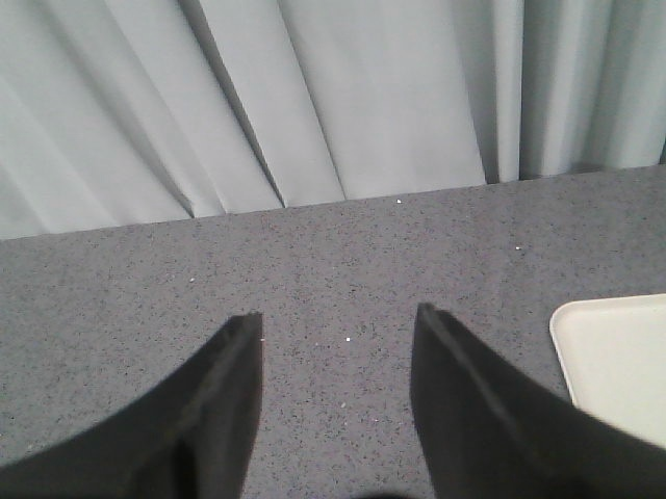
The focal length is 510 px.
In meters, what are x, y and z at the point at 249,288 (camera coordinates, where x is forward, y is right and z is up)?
(0.633, -0.105, -0.077)

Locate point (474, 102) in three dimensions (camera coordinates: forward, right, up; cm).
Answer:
(61.5, 16.8, 14.9)

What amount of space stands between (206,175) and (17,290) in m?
0.310

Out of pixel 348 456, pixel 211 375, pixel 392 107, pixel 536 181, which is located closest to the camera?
pixel 211 375

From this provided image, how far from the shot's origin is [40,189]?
72.7 centimetres

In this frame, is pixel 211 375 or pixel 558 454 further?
pixel 211 375

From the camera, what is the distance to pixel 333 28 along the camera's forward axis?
55.2 centimetres

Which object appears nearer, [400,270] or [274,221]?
[400,270]

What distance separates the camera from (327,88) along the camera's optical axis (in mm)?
605

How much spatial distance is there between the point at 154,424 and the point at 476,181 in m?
0.652

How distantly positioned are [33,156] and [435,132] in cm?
52.6

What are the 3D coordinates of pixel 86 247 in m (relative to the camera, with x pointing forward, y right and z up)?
(0.745, -0.358, -0.031)

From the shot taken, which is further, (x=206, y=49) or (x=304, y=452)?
(x=206, y=49)

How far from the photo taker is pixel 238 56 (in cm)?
55.2

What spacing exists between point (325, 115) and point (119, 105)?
0.833 feet

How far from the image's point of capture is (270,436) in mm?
494

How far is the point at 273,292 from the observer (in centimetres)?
62.1

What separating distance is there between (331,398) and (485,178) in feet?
1.186

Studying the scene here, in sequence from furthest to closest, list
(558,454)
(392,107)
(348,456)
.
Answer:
1. (392,107)
2. (348,456)
3. (558,454)

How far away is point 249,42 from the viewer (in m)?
0.541

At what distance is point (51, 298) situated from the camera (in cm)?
68.6

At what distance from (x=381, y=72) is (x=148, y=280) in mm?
399

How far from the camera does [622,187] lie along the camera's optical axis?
631 mm
